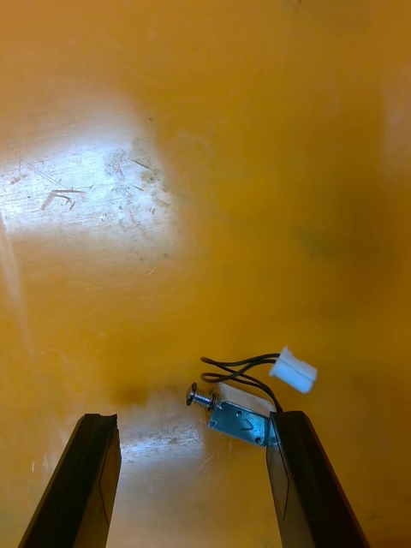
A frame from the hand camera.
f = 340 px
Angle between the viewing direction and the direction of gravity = 12°
